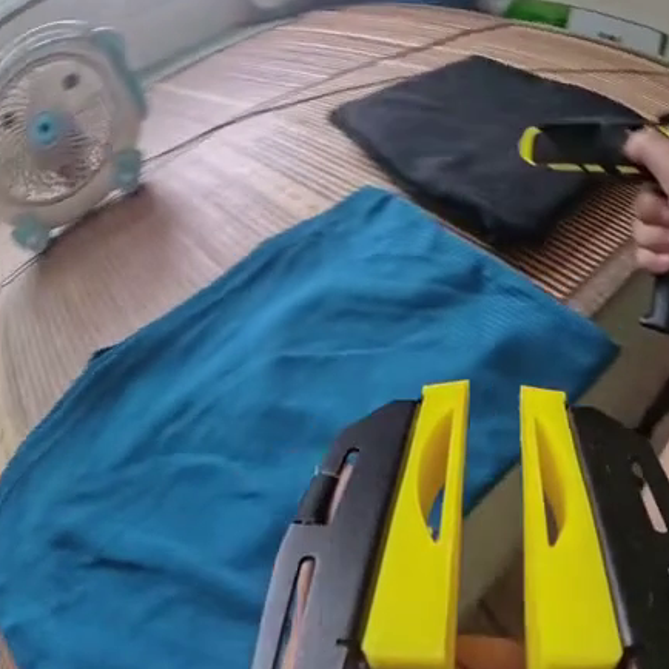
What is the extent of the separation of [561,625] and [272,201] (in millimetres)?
625

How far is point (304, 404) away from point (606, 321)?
31.1 centimetres

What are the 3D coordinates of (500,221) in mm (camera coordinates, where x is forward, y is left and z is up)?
(422, -162, 121)

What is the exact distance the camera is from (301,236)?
0.531 m

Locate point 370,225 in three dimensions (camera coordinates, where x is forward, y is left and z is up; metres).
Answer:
(0.512, -0.038, 0.126)

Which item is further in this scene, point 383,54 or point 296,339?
point 383,54

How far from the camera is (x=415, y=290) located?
0.424 meters

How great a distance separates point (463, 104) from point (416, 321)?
39.5 cm

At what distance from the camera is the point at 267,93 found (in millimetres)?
934

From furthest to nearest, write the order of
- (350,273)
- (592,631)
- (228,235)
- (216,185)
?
(216,185) > (228,235) > (350,273) > (592,631)

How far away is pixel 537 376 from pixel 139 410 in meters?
0.385

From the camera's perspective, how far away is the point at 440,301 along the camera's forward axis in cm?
42.0

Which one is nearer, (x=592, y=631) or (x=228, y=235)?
(x=592, y=631)

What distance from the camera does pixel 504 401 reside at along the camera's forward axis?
1.115ft

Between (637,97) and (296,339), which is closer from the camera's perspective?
(296,339)

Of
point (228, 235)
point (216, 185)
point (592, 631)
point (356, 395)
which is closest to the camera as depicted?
point (592, 631)

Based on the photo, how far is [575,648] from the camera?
0.156ft

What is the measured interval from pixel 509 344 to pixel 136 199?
67.8 centimetres

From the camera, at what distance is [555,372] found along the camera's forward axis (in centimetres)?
34.3

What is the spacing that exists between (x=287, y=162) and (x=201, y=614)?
1.985ft

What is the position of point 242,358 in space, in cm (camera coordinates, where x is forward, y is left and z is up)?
(43.2, 8.9, -2.1)

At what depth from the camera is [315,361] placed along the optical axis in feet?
1.354

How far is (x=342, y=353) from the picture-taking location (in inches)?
16.18
